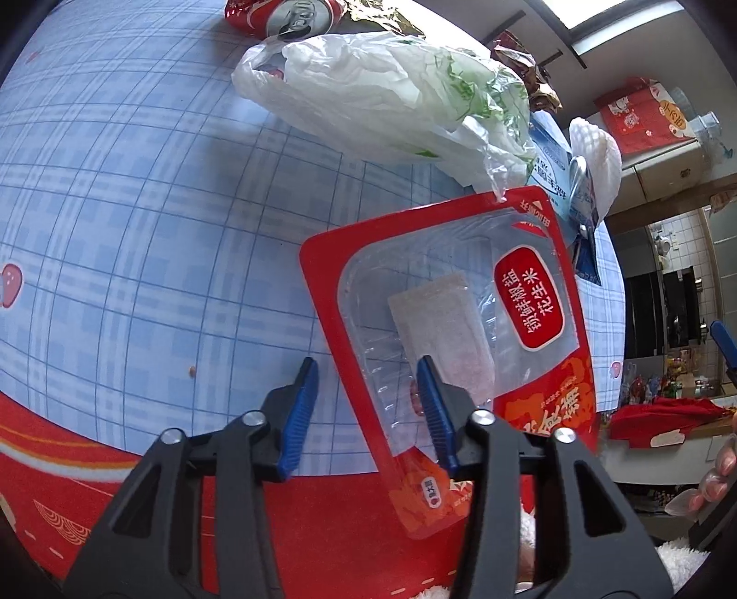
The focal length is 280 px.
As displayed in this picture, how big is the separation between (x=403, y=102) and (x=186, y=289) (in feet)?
0.409

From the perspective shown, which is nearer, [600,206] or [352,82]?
[352,82]

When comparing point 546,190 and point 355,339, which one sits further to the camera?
point 546,190

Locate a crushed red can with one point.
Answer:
(286, 18)

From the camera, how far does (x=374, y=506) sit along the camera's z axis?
0.129 m

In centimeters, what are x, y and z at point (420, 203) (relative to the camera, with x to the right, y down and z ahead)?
(3.4, -6.2, 18.2)

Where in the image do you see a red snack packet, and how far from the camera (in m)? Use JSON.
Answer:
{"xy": [539, 406], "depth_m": 0.113}

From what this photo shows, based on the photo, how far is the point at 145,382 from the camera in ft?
0.301

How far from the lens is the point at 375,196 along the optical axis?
165 mm

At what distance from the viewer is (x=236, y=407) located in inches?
4.34

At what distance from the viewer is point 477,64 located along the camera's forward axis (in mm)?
103

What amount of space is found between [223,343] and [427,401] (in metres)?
0.089

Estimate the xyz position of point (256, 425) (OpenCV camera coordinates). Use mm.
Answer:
(-32, 37, 70)

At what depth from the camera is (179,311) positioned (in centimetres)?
10.6

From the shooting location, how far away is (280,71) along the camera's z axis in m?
0.148

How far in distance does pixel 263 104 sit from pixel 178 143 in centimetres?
5.3

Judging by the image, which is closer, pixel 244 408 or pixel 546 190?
pixel 244 408

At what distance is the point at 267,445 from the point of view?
65 millimetres

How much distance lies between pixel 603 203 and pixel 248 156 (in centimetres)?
33.8
